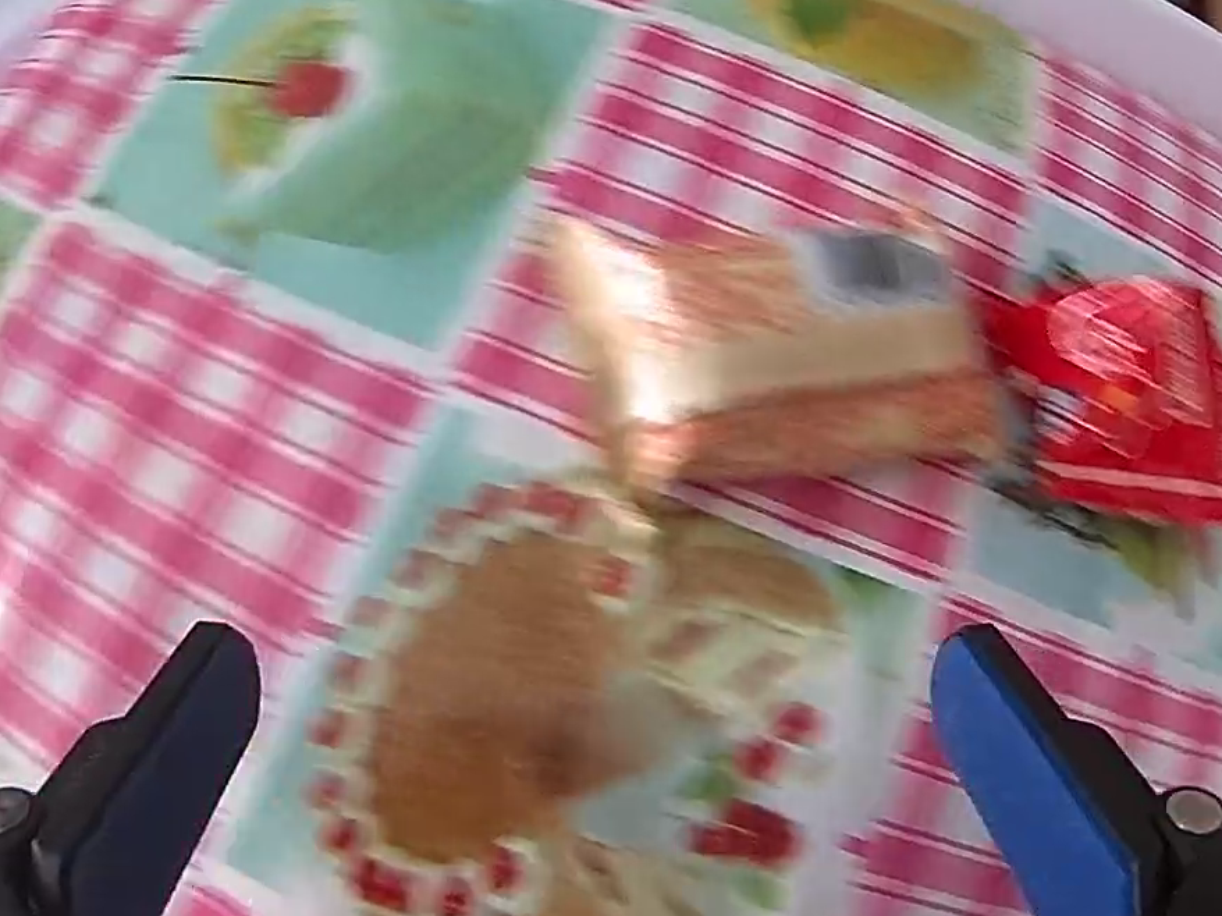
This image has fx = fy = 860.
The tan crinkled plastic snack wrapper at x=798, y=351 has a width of 47 mm.
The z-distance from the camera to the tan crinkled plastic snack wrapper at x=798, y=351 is 157 mm.
